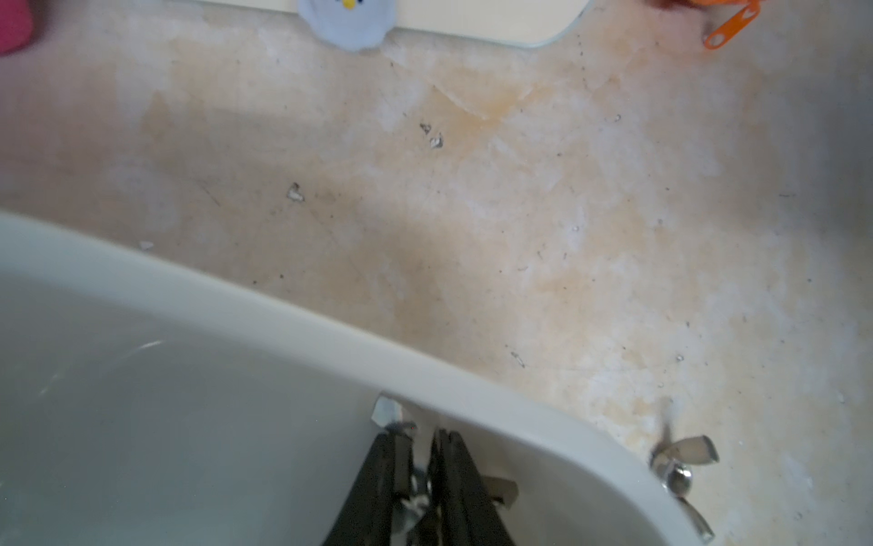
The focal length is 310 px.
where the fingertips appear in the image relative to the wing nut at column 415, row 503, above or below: Above
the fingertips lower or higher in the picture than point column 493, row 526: Higher
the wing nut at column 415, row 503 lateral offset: Left 0.3 centimetres
